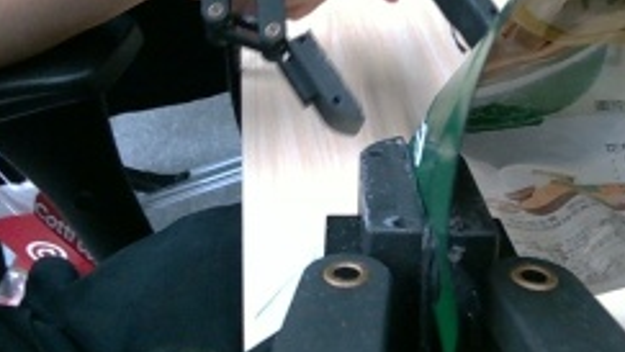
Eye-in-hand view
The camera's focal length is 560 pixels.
**Tell me how far it is between the spot at pixel column 99, row 160 and the spot at pixel column 63, row 240. (in cm) Round it.**
about 81 cm

**Range to the spot at pixel column 99, row 160? (in cm) Round it.**
about 48 cm

**Of the two, the spot at pixel column 63, row 240 and the spot at pixel column 320, row 199, which one is farther back?**
the spot at pixel column 63, row 240

**Give the depth of the spot at pixel column 459, row 304 relative to the camera. (in cm) Round it.**
about 7 cm

**The spot at pixel column 155, row 122 closer than 100 cm to the lens? (yes/no)**
no

**Let me know the depth of the spot at pixel column 183, row 343. (in cm) Round it.**
about 32 cm

**Tell me the distance between the camera and the spot at pixel column 1, row 86. (in cm) Round it.**
about 40 cm

**Estimate the real-world distance between the spot at pixel column 459, row 304 and the spot at pixel column 320, row 199. (in cm) Round it.**
about 23 cm

